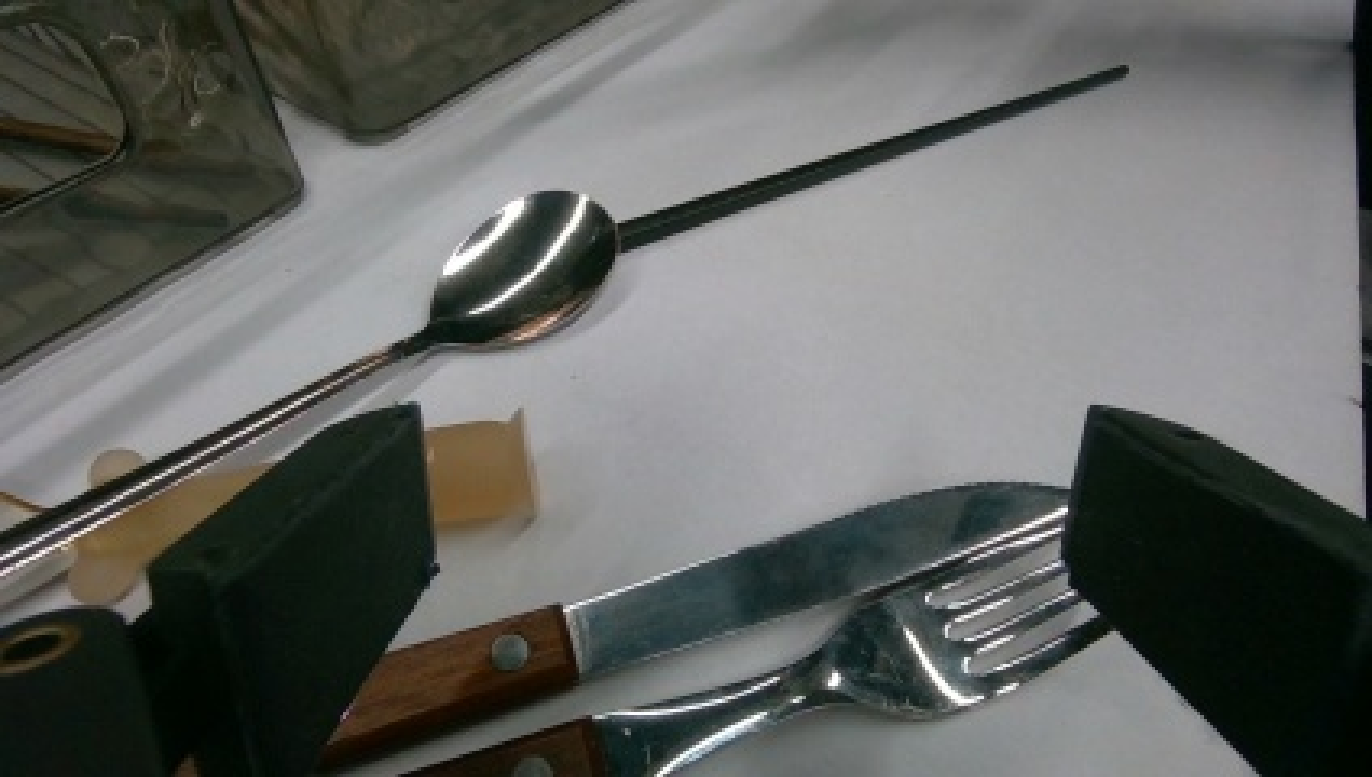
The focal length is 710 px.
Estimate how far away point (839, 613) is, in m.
0.13
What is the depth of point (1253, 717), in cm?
6.1
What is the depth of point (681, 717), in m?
0.11
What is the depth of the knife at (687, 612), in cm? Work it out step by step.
Actual size ≈ 1.3 cm
Edges: (674, 570), (697, 641)
Size in pixels = √((697 − 674)² + (641 − 570)²) = 75 px
Distance from the camera = focal length × actual size / size in pixels = 710 × 1.3 / 75 = 12.3 cm
